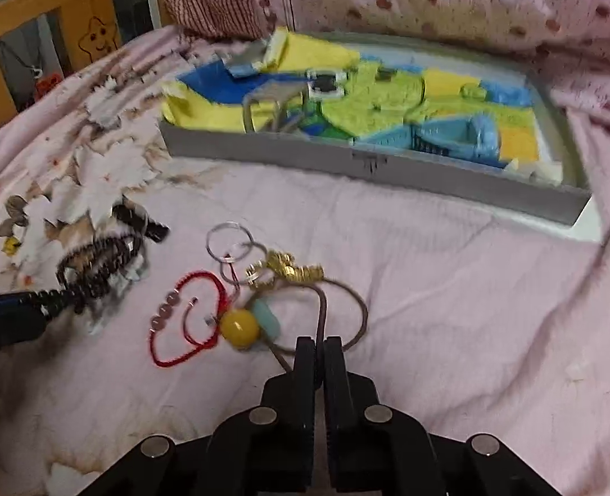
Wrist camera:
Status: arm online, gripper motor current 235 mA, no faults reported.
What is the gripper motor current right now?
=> The gripper motor current is 235 mA.
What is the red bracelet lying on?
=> A pale pink cloth
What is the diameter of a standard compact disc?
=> 12 centimetres
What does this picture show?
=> It shows a dark gripper over a pink cloth with some cord and bead jewellery on it and a tray of colourful items behind.
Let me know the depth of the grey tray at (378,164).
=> Depth: 22.3 cm.
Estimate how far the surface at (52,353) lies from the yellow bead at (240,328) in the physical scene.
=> It's about 12.2 cm.
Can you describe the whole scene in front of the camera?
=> A pale pink cloth with a floral pattern is spread out, with cord jewellery, including a red beaded bracelet, lying on it and a dark beaded strand off to the left. Behind them is a shallow grey-sided tray holding blue, yellow and green items. Dark gripper fingers reach in from the bottom of the view.
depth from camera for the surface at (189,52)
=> The camera is 48.1 cm from the surface at (189,52).
